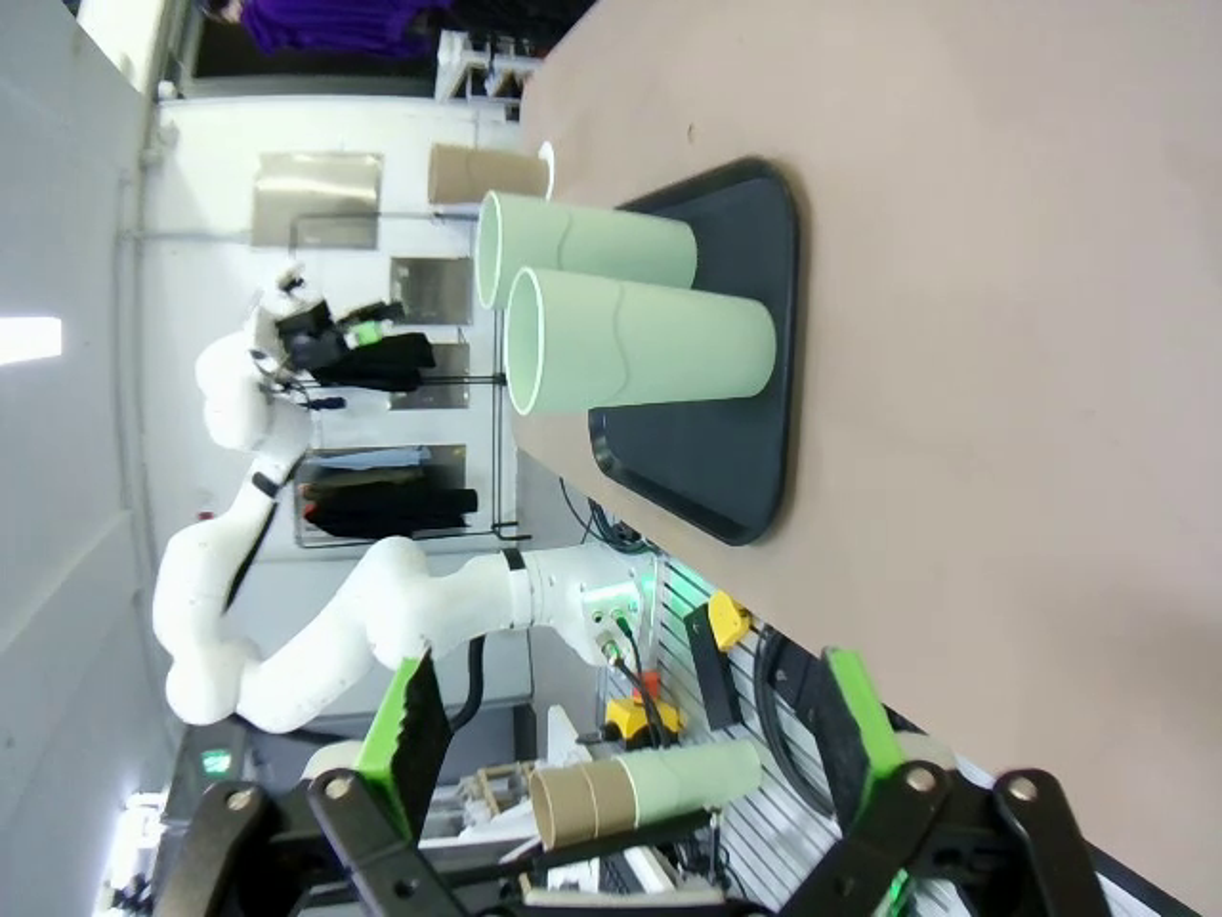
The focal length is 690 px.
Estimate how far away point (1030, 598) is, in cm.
26.3
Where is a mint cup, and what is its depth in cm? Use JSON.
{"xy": [524, 230], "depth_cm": 45.1}
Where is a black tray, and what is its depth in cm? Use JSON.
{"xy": [707, 459], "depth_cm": 52.1}
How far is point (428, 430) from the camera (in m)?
4.044
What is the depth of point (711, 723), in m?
0.796
